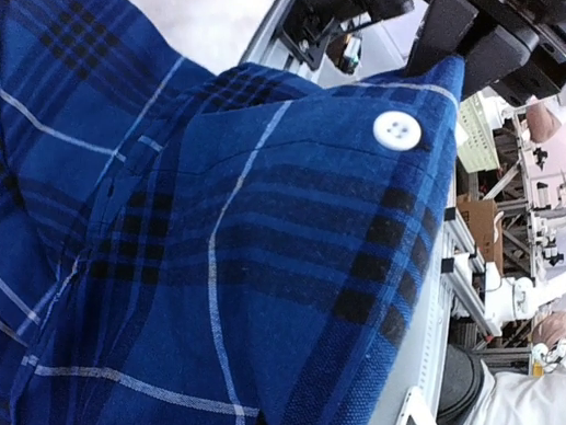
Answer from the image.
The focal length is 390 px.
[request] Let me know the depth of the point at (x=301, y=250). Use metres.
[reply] Its depth is about 0.100 m.
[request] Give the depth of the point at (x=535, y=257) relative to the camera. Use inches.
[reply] Around 111.9 in.
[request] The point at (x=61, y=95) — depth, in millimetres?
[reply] The depth is 202 mm.
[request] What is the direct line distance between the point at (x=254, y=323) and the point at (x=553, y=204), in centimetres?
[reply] They're about 385.2 cm apart.
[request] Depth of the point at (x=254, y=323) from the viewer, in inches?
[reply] 3.8 in, roughly.
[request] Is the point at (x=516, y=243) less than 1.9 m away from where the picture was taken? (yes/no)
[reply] no
